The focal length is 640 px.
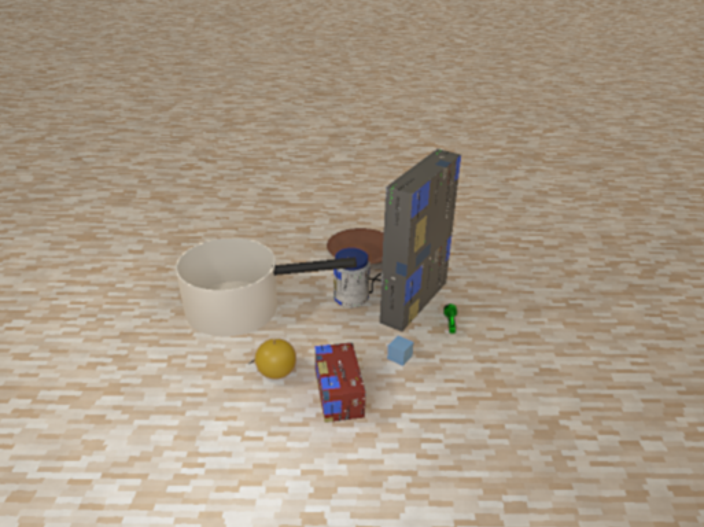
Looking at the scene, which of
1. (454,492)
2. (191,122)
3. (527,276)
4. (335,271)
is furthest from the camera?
(191,122)

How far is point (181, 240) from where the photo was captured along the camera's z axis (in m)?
1.599

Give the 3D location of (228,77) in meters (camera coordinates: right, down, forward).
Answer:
(-0.519, -0.780, 2.717)

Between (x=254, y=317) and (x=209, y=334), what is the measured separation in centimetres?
9.8

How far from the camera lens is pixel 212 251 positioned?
1.391 meters

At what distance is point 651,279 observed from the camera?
1481 mm

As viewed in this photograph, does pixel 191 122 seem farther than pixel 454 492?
Yes

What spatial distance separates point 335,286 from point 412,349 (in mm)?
233

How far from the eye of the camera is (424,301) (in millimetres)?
1365

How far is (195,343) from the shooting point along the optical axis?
4.161ft

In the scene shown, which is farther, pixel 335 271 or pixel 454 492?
pixel 335 271

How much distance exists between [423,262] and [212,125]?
125.3 cm

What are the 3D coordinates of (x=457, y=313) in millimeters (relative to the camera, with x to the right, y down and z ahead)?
(223, 106, 1337)

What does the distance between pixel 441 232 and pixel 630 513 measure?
2.067ft

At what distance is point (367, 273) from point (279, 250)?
314mm

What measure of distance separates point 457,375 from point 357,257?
1.067 feet

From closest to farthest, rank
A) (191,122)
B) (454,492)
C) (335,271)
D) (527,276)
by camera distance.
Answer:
(454,492) < (335,271) < (527,276) < (191,122)

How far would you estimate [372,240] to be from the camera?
62.88 inches

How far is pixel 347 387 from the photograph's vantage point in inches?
42.35

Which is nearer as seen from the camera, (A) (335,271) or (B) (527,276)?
(A) (335,271)

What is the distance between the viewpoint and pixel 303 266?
1.284m

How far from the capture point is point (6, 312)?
4.421 feet

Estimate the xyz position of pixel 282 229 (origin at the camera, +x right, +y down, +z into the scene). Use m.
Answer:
(-0.181, -0.086, 1.652)
